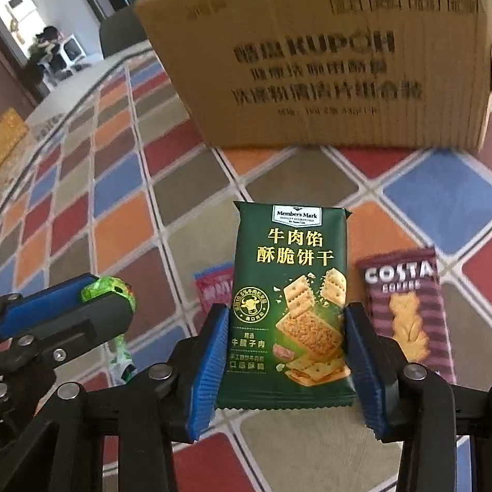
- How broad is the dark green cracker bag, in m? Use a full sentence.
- The width of the dark green cracker bag is 0.038 metres.
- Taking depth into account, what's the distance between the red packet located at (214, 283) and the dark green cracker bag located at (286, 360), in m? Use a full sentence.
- A straight line from the red packet located at (214, 283) to the dark green cracker bag located at (286, 360) would be 0.093 metres long.
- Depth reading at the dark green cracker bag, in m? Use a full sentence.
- Along the camera's viewing axis, the dark green cracker bag is 0.102 metres out.
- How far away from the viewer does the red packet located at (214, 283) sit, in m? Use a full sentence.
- In this image, the depth of the red packet located at (214, 283) is roughly 0.184 metres.
